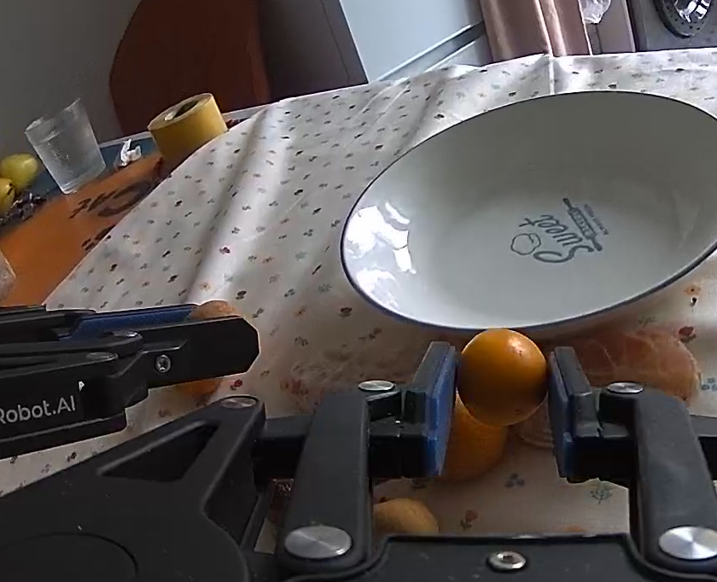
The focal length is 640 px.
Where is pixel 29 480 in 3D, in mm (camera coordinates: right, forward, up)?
(-202, 335, -116)

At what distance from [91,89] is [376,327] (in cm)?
127.1

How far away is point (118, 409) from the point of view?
14.9 cm

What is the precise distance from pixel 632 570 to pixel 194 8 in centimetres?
135.5

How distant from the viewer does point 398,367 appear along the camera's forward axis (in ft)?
0.940

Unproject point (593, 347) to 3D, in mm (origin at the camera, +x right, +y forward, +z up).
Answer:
(88, 229, -23)

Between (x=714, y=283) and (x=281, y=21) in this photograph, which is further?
(x=281, y=21)

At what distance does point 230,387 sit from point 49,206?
0.554m

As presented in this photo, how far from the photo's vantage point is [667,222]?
11.16 inches

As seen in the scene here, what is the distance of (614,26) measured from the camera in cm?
146.2

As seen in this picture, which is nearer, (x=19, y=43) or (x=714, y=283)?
(x=714, y=283)

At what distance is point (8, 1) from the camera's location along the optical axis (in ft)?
3.717

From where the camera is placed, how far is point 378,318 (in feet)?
1.089

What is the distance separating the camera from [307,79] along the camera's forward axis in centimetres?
121.8

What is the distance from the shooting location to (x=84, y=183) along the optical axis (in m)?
0.761

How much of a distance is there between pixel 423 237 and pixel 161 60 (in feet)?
3.675

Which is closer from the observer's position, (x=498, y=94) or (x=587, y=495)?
(x=587, y=495)
